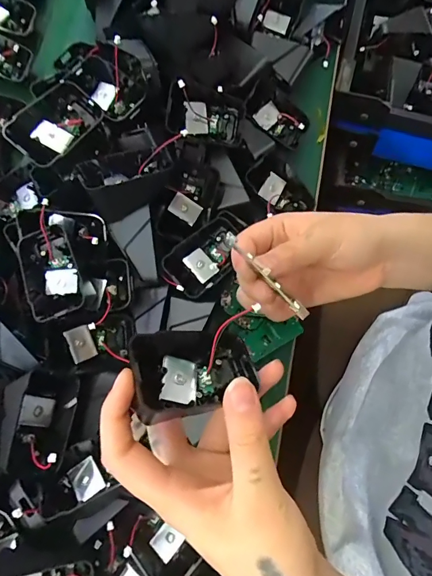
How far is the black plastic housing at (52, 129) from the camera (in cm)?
31.1
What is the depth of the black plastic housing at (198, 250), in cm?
33.7
